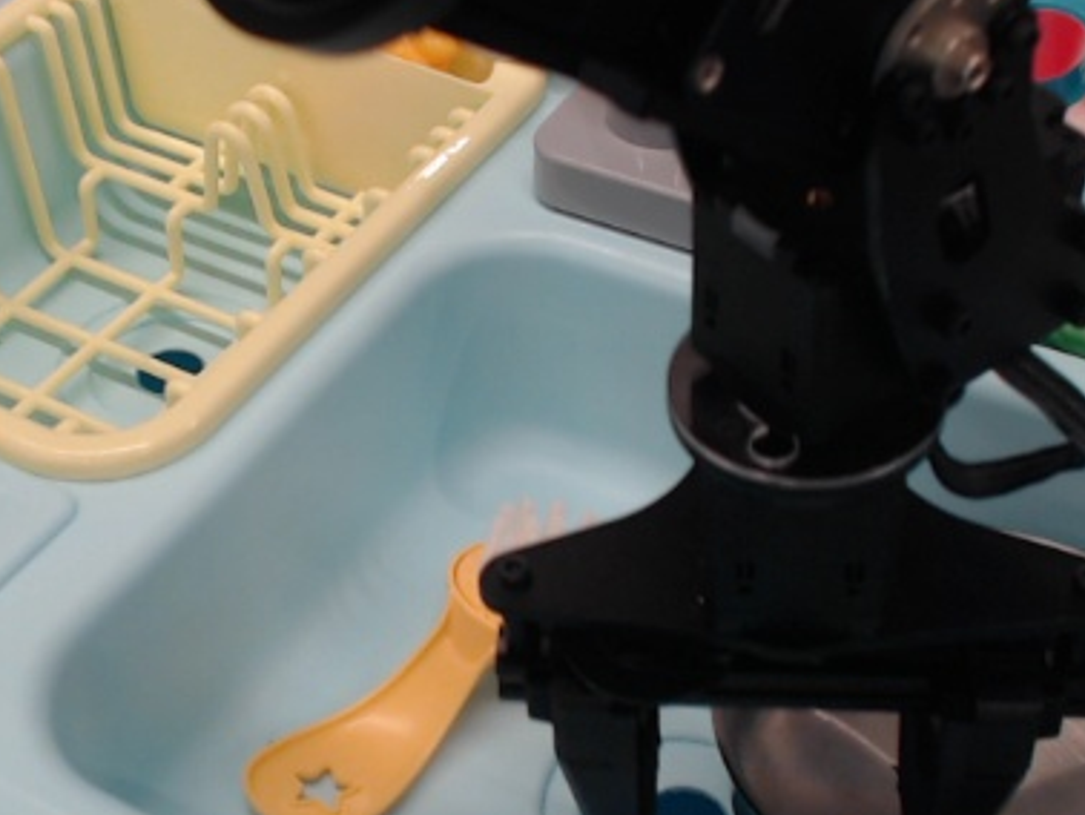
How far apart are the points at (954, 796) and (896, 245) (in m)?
0.127
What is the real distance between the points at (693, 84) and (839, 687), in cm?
14.4
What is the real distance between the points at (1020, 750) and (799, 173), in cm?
11.1
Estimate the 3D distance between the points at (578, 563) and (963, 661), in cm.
6.6
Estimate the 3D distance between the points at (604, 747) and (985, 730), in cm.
6.2
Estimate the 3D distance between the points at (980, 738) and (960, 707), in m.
0.006
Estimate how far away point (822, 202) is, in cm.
22.2
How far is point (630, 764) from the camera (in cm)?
29.9
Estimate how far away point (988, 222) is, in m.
0.214
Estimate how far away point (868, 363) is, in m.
0.229
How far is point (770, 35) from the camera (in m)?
0.176
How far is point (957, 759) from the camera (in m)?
0.287
